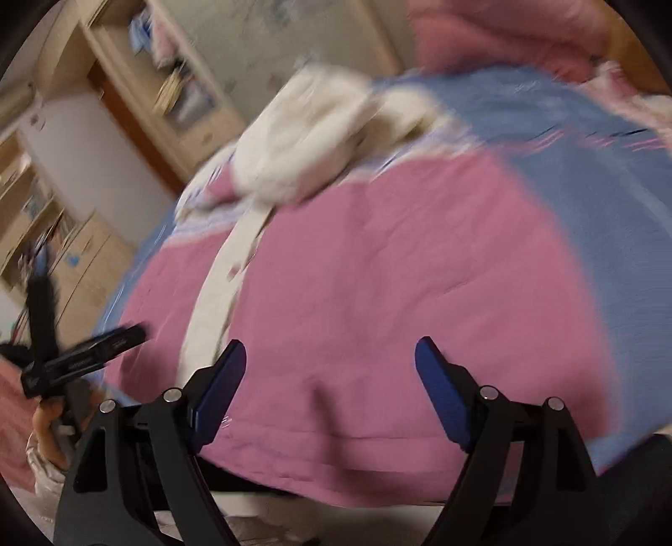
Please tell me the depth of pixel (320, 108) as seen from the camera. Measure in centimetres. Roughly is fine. 31 centimetres
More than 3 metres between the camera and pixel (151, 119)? no
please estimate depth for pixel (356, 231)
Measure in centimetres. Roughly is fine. 23 centimetres
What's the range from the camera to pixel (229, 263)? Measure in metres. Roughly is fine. 0.29 metres
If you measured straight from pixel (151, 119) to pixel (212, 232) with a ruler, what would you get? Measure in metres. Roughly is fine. 1.39 metres
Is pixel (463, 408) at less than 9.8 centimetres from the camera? yes
